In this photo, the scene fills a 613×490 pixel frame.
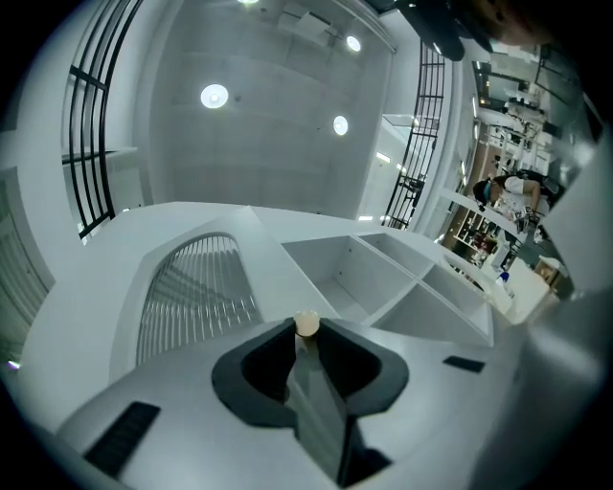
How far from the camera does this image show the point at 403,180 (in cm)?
428.5

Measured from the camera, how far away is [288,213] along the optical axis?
1.570 m

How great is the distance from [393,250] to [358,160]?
5.779m

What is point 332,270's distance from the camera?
2.162 feet

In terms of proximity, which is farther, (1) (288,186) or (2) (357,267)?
(1) (288,186)

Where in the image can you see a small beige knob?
(306, 323)

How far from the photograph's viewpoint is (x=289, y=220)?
4.525ft

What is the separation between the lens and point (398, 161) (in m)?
5.417

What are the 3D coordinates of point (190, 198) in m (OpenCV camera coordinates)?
(-3.338, -1.392, 3.423)

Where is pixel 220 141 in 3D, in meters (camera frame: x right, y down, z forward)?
(-2.260, -2.816, 3.024)

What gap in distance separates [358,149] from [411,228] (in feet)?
11.578

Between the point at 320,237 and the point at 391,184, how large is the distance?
7.376m

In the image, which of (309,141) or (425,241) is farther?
(309,141)

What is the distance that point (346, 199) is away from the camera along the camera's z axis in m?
5.960

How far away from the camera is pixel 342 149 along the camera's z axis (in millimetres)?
4680

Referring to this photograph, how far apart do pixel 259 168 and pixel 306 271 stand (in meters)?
4.514

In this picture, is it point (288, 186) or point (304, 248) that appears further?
point (288, 186)

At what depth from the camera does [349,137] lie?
4.446 metres
